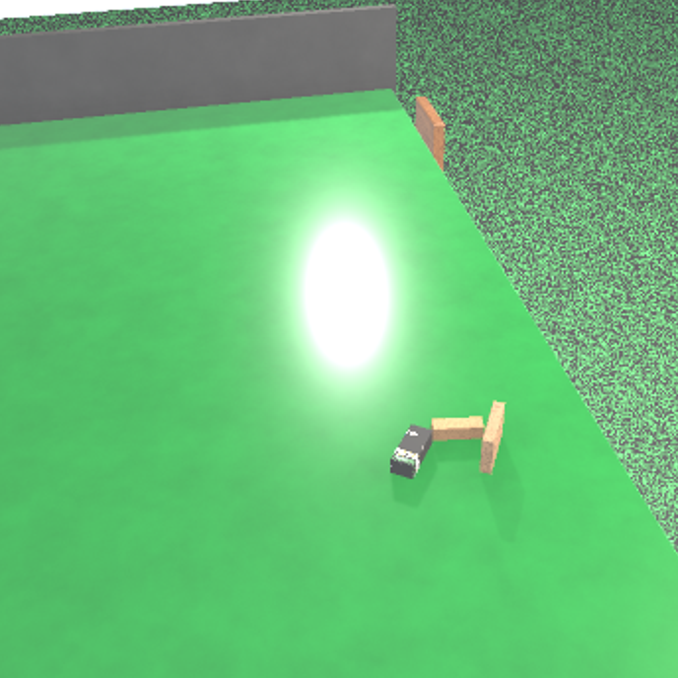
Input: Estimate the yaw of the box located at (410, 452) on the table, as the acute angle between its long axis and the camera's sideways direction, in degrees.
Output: 64°
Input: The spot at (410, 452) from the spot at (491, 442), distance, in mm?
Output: 93 millimeters
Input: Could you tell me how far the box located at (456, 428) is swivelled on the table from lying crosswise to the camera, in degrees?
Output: 1°
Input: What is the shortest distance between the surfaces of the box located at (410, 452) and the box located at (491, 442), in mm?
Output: 62 millimeters
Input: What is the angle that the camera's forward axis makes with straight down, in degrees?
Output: 53°
